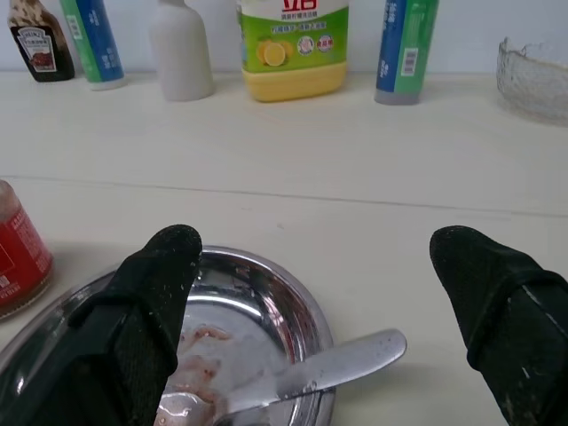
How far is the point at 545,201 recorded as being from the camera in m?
0.265

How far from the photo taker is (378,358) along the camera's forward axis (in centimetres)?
13.9

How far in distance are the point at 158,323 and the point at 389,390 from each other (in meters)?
0.118

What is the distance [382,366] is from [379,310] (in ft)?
0.154

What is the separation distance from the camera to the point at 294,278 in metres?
0.174

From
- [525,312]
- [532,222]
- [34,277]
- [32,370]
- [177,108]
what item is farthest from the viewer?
[177,108]

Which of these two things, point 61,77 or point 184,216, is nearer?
point 184,216

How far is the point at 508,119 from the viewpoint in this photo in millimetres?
393

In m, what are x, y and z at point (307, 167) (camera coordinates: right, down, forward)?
(0.026, -0.043, 0.324)

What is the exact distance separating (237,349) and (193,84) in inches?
16.47

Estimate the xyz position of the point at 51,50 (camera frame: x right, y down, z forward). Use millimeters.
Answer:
(-389, -280, 592)

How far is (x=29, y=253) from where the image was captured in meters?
0.192

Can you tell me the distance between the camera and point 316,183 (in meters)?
0.300

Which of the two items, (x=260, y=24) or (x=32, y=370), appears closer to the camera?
(x=32, y=370)

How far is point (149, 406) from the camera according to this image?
6.9 cm

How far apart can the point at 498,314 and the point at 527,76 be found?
415 millimetres

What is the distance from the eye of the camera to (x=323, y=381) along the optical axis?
132 mm

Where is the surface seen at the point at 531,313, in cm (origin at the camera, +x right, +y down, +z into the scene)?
(4.6, 1.8, 6.3)

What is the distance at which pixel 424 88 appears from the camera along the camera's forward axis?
1.618 ft

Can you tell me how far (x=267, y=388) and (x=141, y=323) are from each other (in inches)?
3.66

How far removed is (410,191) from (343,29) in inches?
10.57

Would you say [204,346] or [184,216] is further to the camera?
[184,216]

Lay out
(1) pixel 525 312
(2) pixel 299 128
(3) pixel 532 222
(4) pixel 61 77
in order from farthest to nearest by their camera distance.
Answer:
1. (4) pixel 61 77
2. (2) pixel 299 128
3. (3) pixel 532 222
4. (1) pixel 525 312
